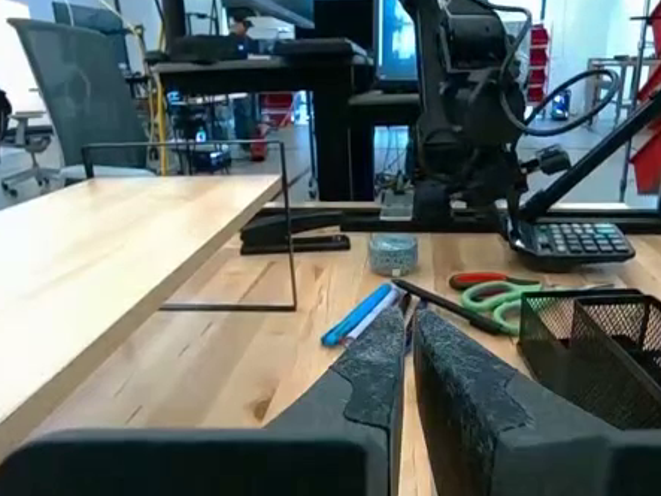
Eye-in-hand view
From the viewpoint of this photo, the surface at x=17, y=190 is three hundred seventy-five centimetres away.
A straight line from the surface at x=487, y=420 to the surface at x=17, y=190 would be four hundred forty centimetres long.
From the lens, the surface at x=321, y=329 is about forty-nine centimetres away.
The straight-line distance between the surface at x=608, y=271 and the surface at x=161, y=0 is one hundred six centimetres.
Of the surface at x=223, y=233 and the surface at x=161, y=0, the one with the larger depth is the surface at x=161, y=0.
From the lens, the surface at x=487, y=420 is about six centimetres away.
